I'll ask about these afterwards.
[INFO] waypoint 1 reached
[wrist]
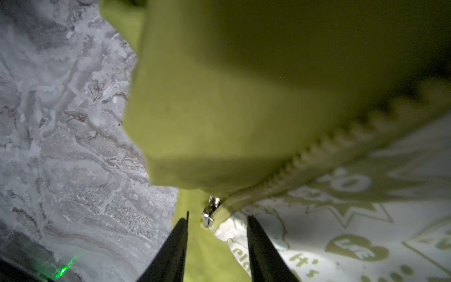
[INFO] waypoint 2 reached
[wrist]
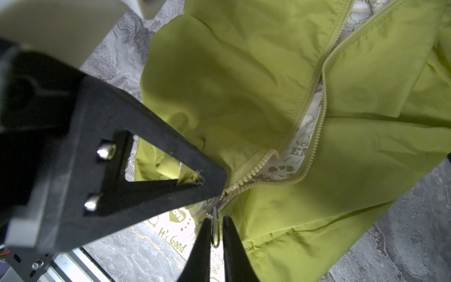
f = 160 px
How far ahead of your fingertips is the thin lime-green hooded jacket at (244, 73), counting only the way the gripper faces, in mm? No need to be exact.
192
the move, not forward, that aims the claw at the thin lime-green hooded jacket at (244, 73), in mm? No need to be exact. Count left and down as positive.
(-43, -60)
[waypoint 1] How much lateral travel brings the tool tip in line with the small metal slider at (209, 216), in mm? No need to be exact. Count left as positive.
5
